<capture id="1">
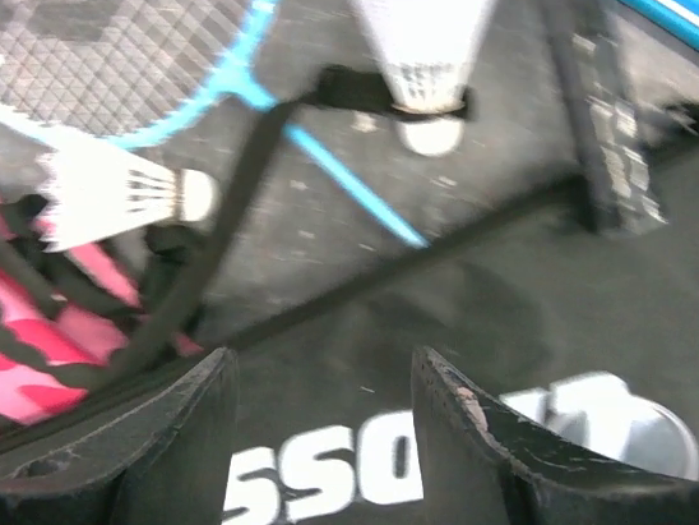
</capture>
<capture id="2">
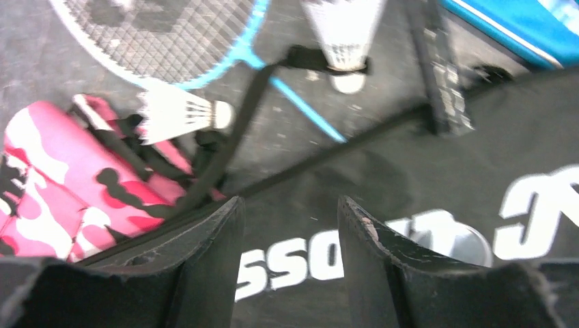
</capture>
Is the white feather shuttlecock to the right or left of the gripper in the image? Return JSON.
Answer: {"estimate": "left"}
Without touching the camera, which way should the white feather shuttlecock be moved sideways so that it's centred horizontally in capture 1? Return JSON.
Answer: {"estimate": "right"}
